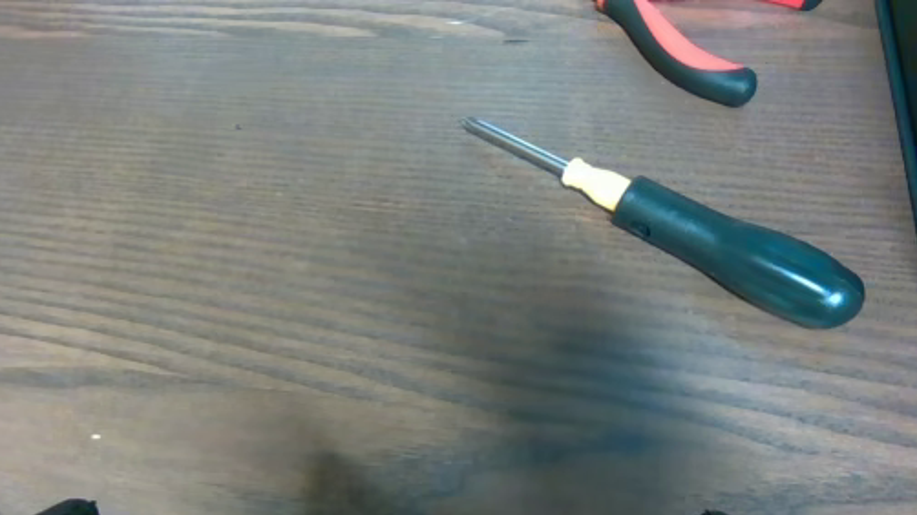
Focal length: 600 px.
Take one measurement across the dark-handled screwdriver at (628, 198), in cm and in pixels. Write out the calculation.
Actual span ≈ 15.1 cm
Endpoints: (468, 118), (857, 312)
Span in the image = √((857 - 468)² + (312 - 118)²) = 435 px
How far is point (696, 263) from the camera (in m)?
0.195
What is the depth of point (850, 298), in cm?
17.1
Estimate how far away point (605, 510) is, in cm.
16.8
